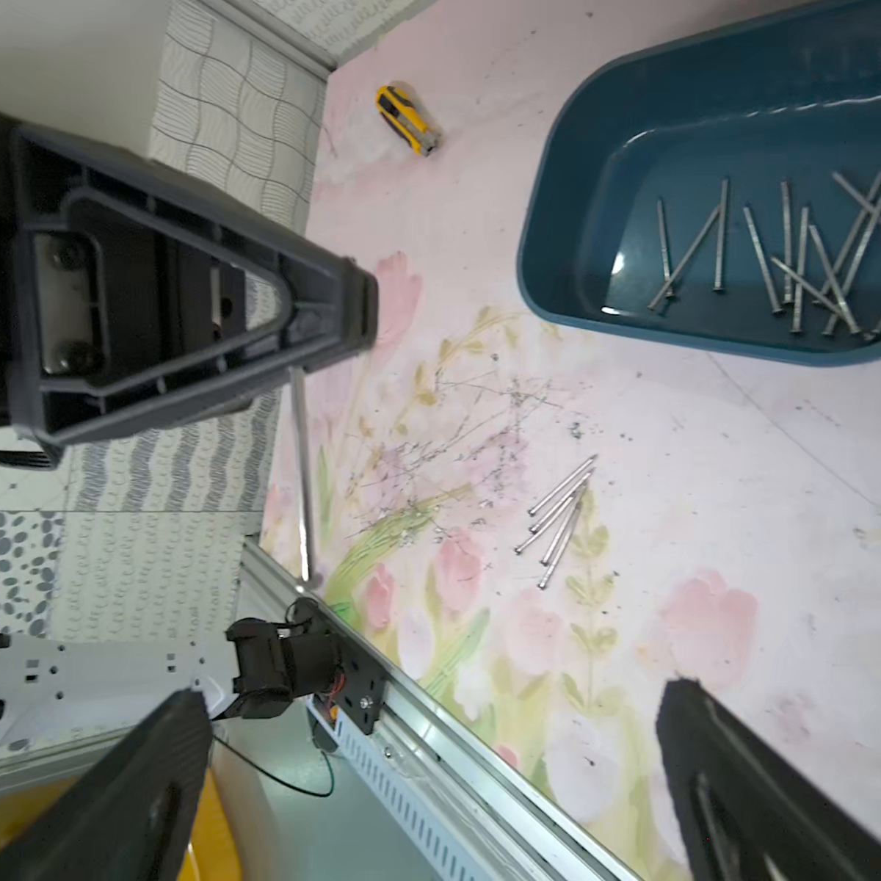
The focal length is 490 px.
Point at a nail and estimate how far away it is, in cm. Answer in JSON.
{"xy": [770, 285], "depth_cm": 30.1}
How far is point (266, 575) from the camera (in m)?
0.77
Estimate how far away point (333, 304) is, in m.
0.10
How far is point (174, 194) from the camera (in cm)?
10.3
